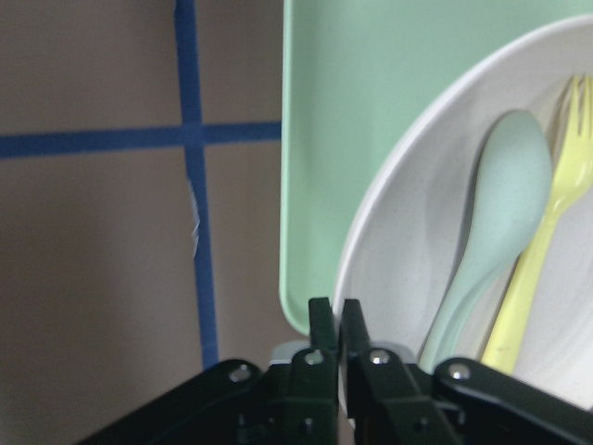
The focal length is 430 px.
Q1. Where in the image can you see a plate?
A1. 408,277

Q2. What's the distance from my viewpoint to pixel 334,68 in inches? Reply in plain English.
A2. The camera is 8.7 in from pixel 334,68.

Q3. At which pixel can you see a fork, and how far away, in inches?
A3. 525,276, 7.5 in

